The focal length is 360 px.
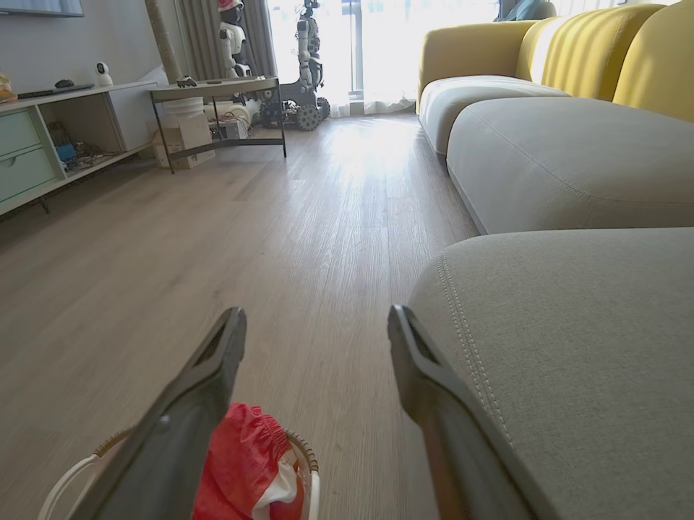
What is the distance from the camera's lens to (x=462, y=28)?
2.600 meters

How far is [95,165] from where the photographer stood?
1836 millimetres

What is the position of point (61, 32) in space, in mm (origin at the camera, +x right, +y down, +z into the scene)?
(-1715, -1377, 1973)

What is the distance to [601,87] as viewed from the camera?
1591 millimetres

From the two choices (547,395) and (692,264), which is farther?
(692,264)

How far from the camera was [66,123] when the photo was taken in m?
1.991

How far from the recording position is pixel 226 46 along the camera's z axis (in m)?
3.060

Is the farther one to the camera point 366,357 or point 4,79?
point 4,79

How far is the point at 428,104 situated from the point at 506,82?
1.680 feet

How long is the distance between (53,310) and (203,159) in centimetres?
175.6

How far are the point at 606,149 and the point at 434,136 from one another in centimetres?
121.5

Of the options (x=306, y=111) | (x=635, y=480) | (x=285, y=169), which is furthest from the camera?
(x=306, y=111)

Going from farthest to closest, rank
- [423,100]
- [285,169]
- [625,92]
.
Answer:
[423,100], [285,169], [625,92]

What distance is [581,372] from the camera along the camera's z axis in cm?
27.3

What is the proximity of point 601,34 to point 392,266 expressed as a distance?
1439mm

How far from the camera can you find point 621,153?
0.741 m

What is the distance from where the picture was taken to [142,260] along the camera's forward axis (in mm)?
1230

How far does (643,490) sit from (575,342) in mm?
112

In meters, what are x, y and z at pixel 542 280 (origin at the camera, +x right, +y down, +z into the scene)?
(0.191, 0.021, 0.372)

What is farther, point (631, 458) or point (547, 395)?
point (547, 395)

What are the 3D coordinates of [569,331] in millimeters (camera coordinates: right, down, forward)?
(179, 58, 308)

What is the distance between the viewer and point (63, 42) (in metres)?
1.983

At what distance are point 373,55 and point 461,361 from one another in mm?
4044
